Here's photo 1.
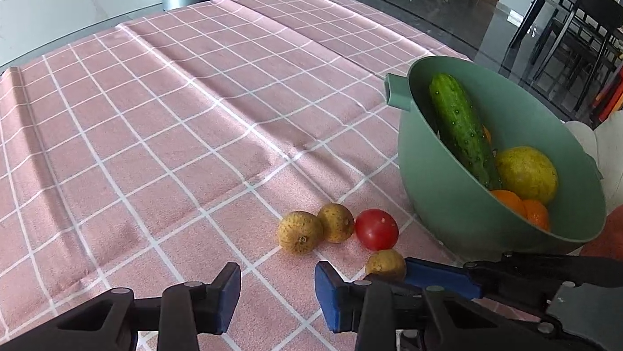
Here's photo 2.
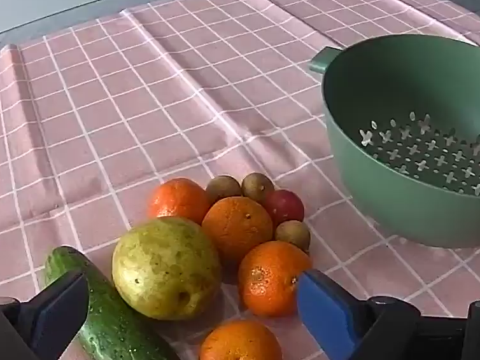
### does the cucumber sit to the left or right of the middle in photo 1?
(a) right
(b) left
a

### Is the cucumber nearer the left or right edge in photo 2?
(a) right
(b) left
b

